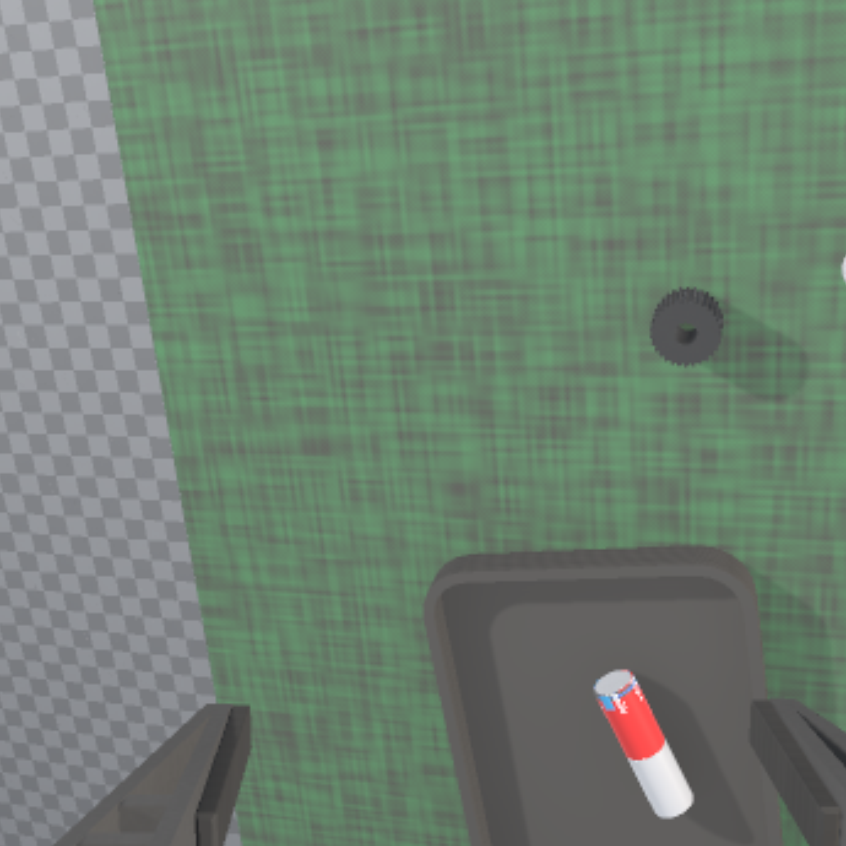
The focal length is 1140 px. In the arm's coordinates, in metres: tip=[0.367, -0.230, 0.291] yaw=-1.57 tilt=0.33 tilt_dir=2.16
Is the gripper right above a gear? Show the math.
Gear: at (682, 339)
Going straight down, the gripper lands at: (670, 212)
Error right in the picture ≈ 0.009 m
Error up in the picture ≈ -0.044 m
Picture right, in the arm's axes = (cos(yaw), sin(yaw)) = (cos(-1.57), sin(-1.57)) = (0.001, -1.000)
Picture up, in the arm's axes = (-sin(yaw), cos(yaw)) = (1.000, 0.001)
Move = error right · picture right + error up · picture up = 0.009 · (0.001, -1.000) + (-0.044) · (1.000, 0.001) = (-0.044, -0.009) m
New position = tip + move = (0.367, -0.230) + (-0.044, -0.009) = (0.323, -0.239) m
Distance to move = √((-0.044)² + (-0.009)²) = 0.045 m
Lined up (within 0.02 m)? 0.045 ≥ 0.02, so no
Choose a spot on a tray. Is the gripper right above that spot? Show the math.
Tray: at (570, 768)
Going straight down, the gripper lands at: (670, 212)
Error right in the picture ≈ -0.025 m
Error up in the picture ≈ -0.256 m
Picture right, in the arm's axes = (cos(yaw), sin(yaw)) = (cos(-1.57), sin(-1.57)) = (0.001, -1.000)
Picture up, in the arm's axes = (-sin(yaw), cos(yaw)) = (1.000, 0.001)
Move = error right · picture right + error up · picture up = -0.025 · (0.001, -1.000) + (-0.256) · (1.000, 0.001) = (-0.256, 0.025) m
New position = tip + move = (0.367, -0.230) + (-0.256, 0.025) = (0.111, -0.205) m
Distance to move = √((-0.256)² + 0.025²) = 0.257 m
Lined up (within 0.02 m)? 0.257 ≥ 0.02, so no
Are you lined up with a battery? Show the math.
Battery: at (643, 744)
Going straight down, the gripper lands at: (670, 212)
Error right in the picture ≈ 0.007 m (measured parallel to the ground, though from here the point appears left of the landing spot)
Error up in the picture ≈ -0.222 m
Picture right, in the arm's axes = (cos(yaw), sin(yaw)) = (cos(-1.57), sin(-1.57)) = (0.001, -1.000)
Picture up, in the arm's axes = (-sin(yaw), cos(yaw)) = (1.000, 0.001)
Move = error right · picture right + error up · picture up = 0.007 · (0.001, -1.000) + (-0.222) · (1.000, 0.001) = (-0.222, -0.007) m
New position = tip + move = (0.367, -0.230) + (-0.222, -0.007) = (0.145, -0.237) m
Distance to move = √((-0.222)² + (-0.007)²) = 0.222 m
Lined up (within 0.02 m)? 0.222 ≥ 0.02, so no
